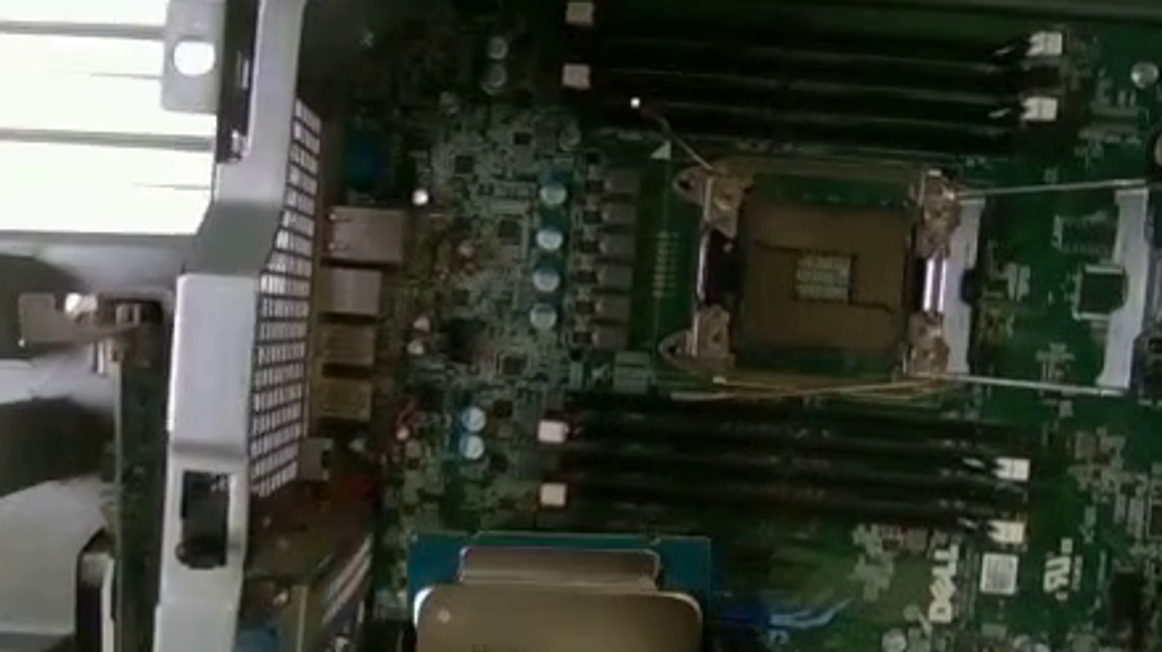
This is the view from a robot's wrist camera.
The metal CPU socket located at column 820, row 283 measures 5.6 cm across.
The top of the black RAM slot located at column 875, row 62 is 1.5 cm above the table.
